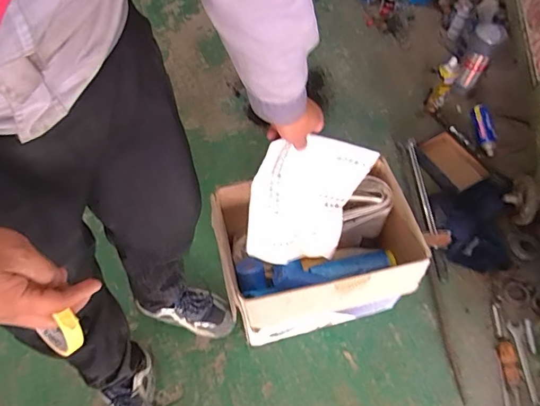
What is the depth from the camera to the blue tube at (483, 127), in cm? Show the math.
Edge pixels: (477, 104), (491, 157)
Actual size across the view: about 18.5 cm
Size in pixels = sqrt((491 - 477)^2 + (157 - 104)^2) = 55 px
Focal length: about 420 px
Distance from the camera = focal length * actual size / size in pixels = 420 * 18.5 / 55 = 141.3 cm
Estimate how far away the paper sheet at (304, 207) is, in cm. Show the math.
Edge pixels: (330, 138), (271, 264)
Actual size across the view: about 26.4 cm
Size in pixels = sqrt((330 - 271)^2 + (264 - 138)^2) = 139 px
Distance from the camera = focal length * actual size / size in pixels = 420 * 26.4 / 139 = 79.8 cm
